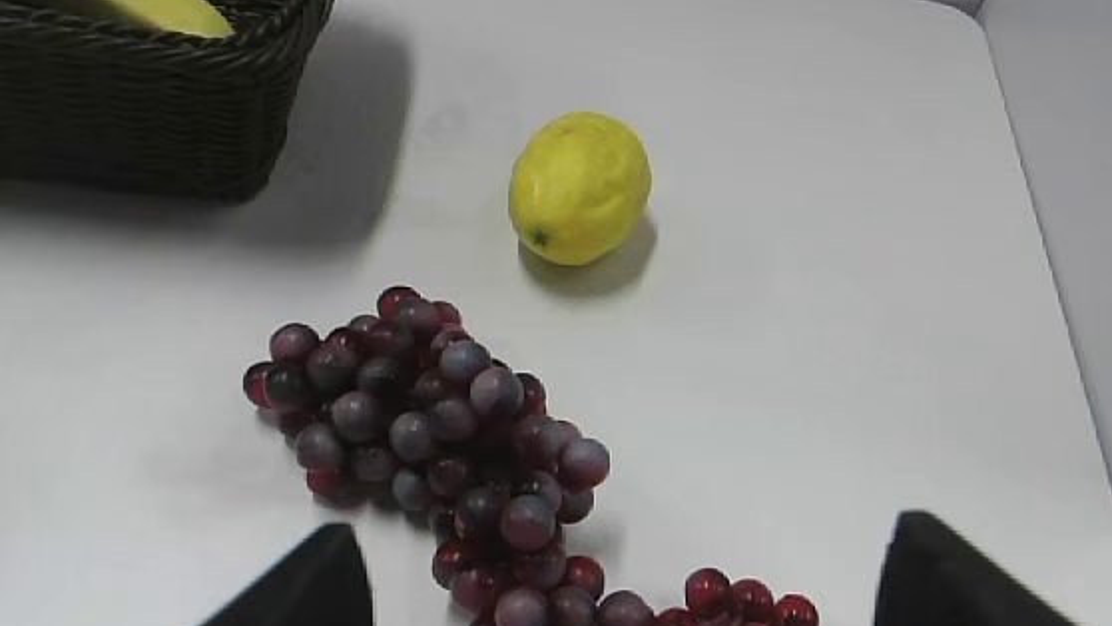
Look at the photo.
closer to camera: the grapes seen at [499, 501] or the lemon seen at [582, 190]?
the grapes
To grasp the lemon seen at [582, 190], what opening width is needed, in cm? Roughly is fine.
6cm
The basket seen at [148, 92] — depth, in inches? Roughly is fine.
14in
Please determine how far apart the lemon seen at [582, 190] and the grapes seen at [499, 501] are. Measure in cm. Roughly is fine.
15cm
